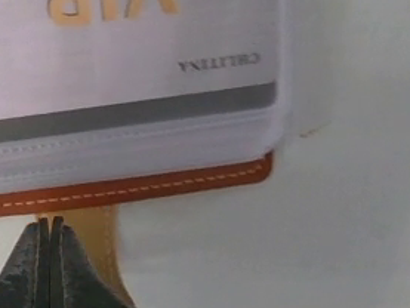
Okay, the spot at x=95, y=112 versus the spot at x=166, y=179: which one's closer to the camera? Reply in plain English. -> the spot at x=95, y=112
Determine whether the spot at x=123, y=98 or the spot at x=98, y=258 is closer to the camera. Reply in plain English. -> Closer: the spot at x=123, y=98
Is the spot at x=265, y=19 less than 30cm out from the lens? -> yes
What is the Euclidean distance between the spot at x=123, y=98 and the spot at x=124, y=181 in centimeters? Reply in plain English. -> The distance is about 3cm.
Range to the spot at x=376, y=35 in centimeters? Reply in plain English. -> Roughly 18cm from the viewpoint.
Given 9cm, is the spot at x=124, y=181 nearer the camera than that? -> no
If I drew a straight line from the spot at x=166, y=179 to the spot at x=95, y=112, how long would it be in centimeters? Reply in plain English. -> Close to 4cm.
